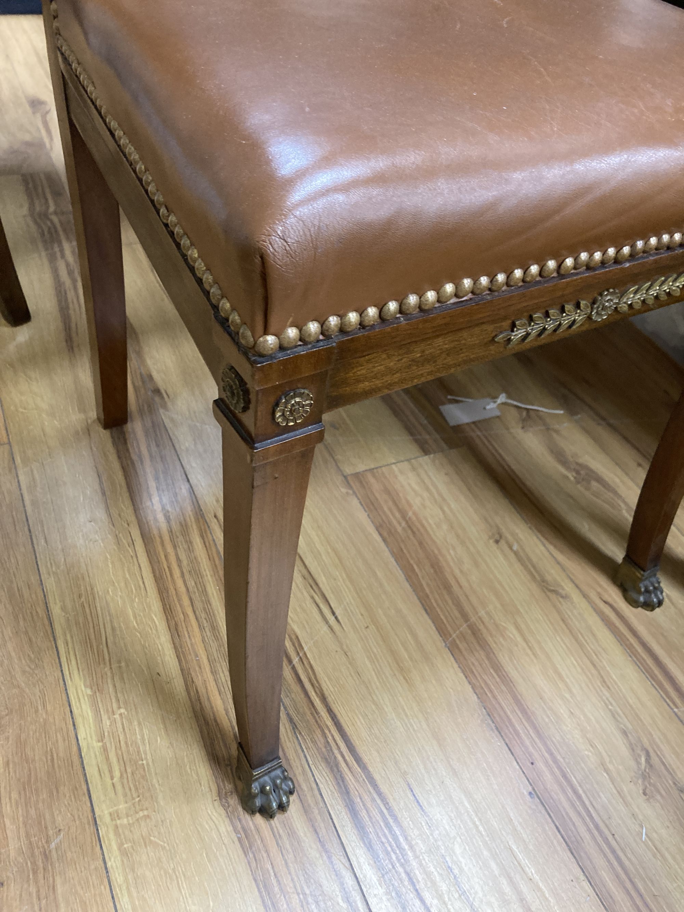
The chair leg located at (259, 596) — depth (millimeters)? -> approximately 841 mm
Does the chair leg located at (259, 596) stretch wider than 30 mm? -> yep
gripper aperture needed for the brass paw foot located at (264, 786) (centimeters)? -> approximately 5.0 cm
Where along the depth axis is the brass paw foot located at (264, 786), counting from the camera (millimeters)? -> approximately 976 mm
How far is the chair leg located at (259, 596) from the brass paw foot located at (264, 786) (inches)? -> approximately 9.0 in
